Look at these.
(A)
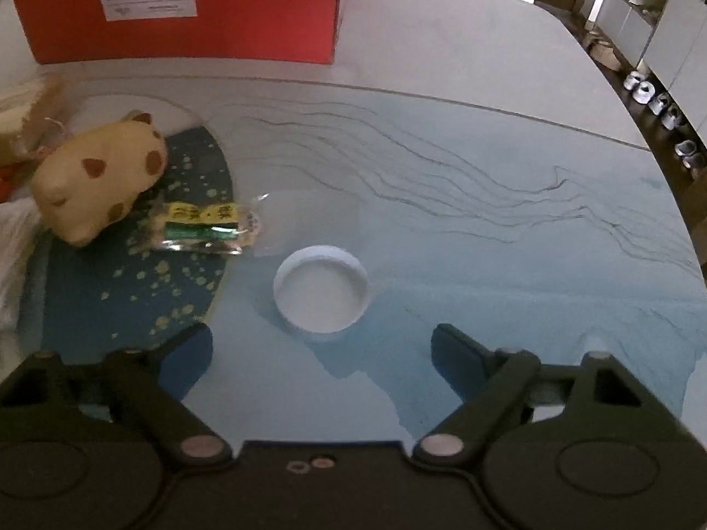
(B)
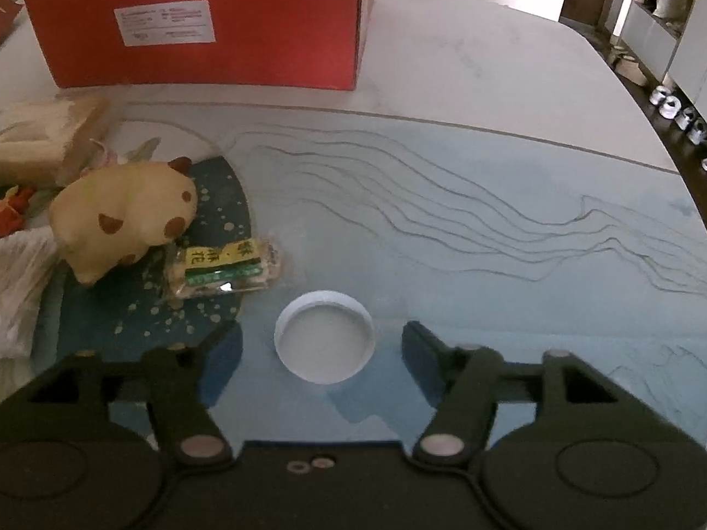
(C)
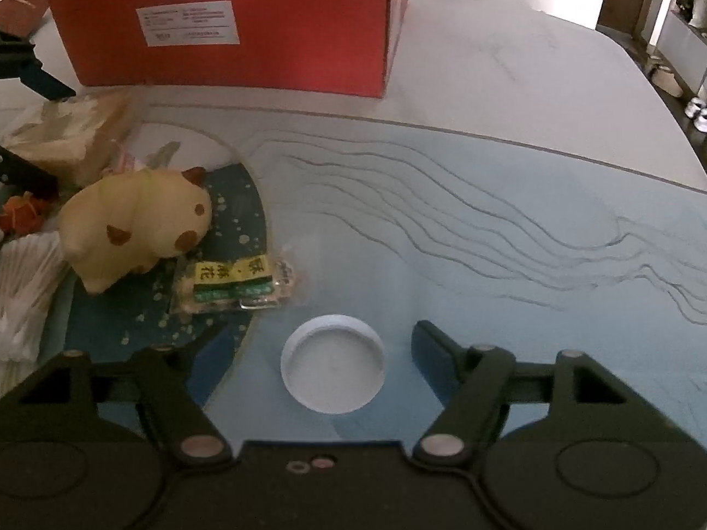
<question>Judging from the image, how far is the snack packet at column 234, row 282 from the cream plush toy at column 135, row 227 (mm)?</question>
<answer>50 mm.</answer>
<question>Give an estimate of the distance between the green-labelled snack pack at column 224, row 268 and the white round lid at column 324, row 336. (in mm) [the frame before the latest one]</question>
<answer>53 mm.</answer>
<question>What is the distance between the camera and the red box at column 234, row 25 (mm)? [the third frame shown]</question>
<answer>243 mm.</answer>
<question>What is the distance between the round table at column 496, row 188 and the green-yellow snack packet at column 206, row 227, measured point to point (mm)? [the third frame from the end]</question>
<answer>163 mm.</answer>
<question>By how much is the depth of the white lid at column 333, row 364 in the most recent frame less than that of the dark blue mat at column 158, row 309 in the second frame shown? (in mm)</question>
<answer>37 mm.</answer>
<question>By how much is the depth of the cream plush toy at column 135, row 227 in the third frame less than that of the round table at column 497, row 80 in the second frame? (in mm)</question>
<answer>136 mm.</answer>
